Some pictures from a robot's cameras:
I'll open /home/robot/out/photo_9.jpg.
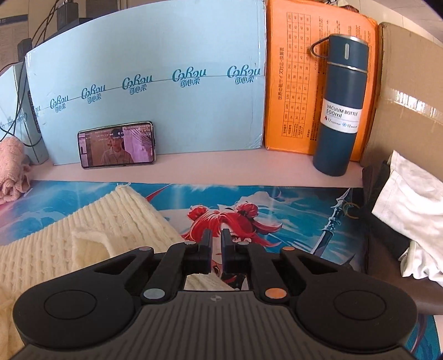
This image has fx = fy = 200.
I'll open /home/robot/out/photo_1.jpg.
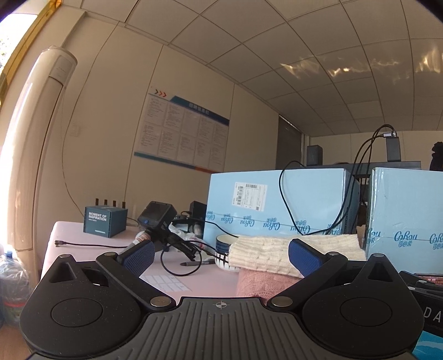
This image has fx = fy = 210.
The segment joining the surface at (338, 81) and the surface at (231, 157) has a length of 184 centimeters.
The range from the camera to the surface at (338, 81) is 214 centimeters.
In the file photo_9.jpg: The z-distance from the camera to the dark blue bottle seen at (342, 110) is 24 centimeters.
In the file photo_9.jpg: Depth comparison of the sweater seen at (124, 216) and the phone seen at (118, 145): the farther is the phone.
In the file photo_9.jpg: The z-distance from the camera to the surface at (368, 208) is 16 centimeters.
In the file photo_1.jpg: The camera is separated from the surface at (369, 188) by 36 centimeters.
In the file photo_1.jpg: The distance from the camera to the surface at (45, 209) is 127 centimeters.
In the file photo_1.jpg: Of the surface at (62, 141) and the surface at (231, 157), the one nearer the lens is the surface at (62, 141).
